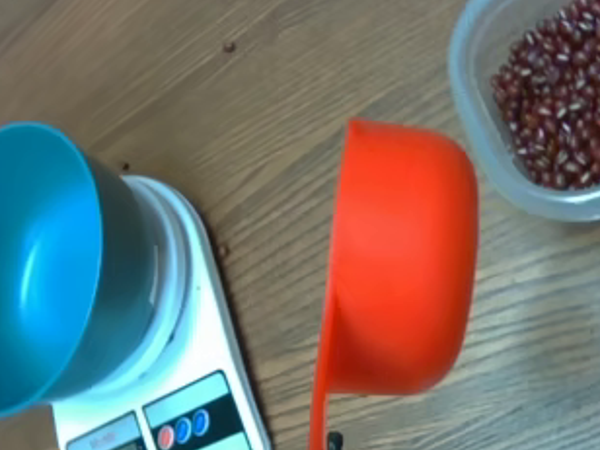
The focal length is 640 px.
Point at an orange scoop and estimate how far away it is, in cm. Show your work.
Pixel: (408, 195)
Endpoints: (326, 295), (465, 312)
Apparent size = sqrt((465 - 326)^2 + (312 - 295)^2) = 140 px
Real size ≈ 2.7 cm
Depth = focal length * real size / apparent size = 640 * 2.7 / 140 = 12.3 cm
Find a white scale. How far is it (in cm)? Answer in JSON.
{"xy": [160, 433], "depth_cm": 38.9}
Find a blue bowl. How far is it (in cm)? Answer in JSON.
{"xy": [36, 250], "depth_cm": 42.6}
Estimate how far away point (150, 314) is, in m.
0.369
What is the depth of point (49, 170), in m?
0.393
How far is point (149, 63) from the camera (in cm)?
46.6
